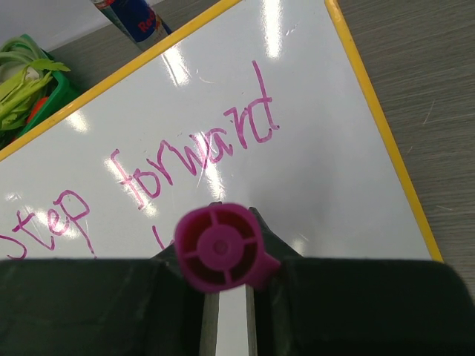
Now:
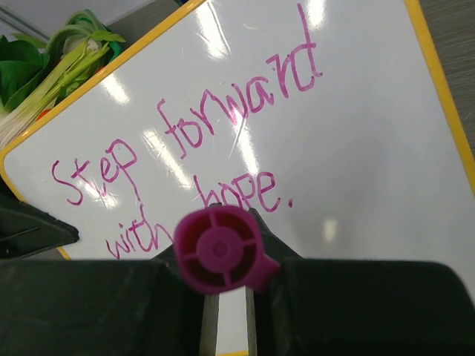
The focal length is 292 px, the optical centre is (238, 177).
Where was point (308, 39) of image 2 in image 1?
[264, 94]
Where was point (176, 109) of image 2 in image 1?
[131, 159]
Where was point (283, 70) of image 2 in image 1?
[241, 123]
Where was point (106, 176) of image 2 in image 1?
[54, 229]
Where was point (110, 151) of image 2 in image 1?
[59, 203]
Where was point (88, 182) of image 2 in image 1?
[33, 235]
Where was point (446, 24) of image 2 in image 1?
[382, 67]
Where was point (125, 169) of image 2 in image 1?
[76, 221]
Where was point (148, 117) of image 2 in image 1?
[102, 167]
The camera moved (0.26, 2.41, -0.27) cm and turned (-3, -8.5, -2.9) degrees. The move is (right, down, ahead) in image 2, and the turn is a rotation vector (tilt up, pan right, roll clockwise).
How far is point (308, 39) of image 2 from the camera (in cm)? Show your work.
In image 1: (264, 94)
Lens distortion: small
With the camera's turn undone = (264, 94) rotated by (3, 8.5, 2.9) degrees = (314, 77)
Parallax in y = 77 − 39 = 38 px
Pixels from centre = 77 − 177 = -100 px
Depth = (focal length × move down − pixels from centre × move ahead) / parallax = (292 × 2.41 − (-100) × (-0.27)) / 38 = (703.72 − 27) / 38 = 676.72 / 38 = 17.8 cm
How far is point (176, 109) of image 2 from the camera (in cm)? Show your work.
In image 1: (131, 159)
Lens distortion: small
With the camera's turn undone = (131, 159) rotated by (3, 8.5, 2.9) degrees = (179, 140)
Parallax in y = 140 − 109 = 31 px
Pixels from centre = 140 − 177 = -37 px
Depth = (focal length × move down − pixels from centre × move ahead) / parallax = (292 × 2.41 − (-37) × (-0.27)) / 31 = (703.72 − 9.99) / 31 = 693.73 / 31 = 22.4 cm
